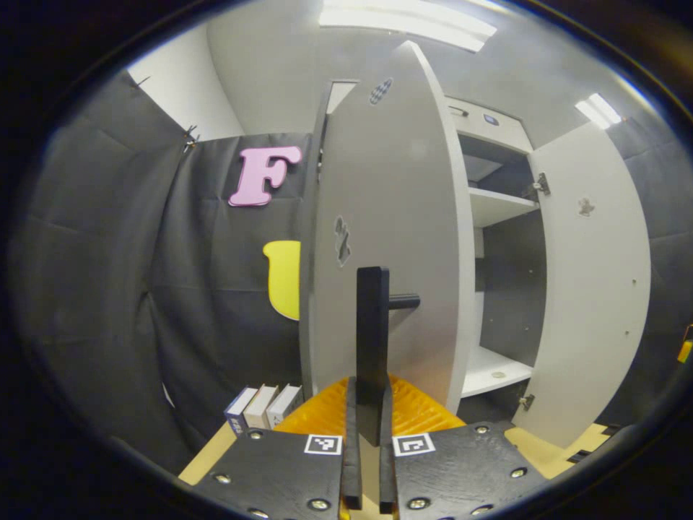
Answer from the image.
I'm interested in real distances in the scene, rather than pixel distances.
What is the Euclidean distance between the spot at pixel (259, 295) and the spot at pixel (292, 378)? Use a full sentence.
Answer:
The estimated distance from the spot at pixel (292, 378) to the spot at pixel (259, 295) is 0.087 m.
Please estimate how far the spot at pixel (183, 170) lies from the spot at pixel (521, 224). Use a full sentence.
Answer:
The actual distance between the spot at pixel (183, 170) and the spot at pixel (521, 224) is close to 0.313 m.
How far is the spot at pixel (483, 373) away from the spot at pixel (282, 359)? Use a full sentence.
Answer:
In the real scene, the spot at pixel (483, 373) and the spot at pixel (282, 359) are separated by 0.155 m, point to point.
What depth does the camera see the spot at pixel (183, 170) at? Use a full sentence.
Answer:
Looking through the camera, the spot at pixel (183, 170) is about 0.196 m away.
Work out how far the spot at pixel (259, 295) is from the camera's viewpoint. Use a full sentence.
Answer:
The depth at the spot at pixel (259, 295) is 0.182 m.
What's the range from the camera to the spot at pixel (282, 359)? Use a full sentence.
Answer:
The distance from the camera to the spot at pixel (282, 359) comes out to 0.175 m.
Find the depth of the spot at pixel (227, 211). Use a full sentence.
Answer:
The camera is separated from the spot at pixel (227, 211) by 0.191 m.
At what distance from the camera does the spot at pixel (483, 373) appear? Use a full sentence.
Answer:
The range from the camera to the spot at pixel (483, 373) is 0.085 m.
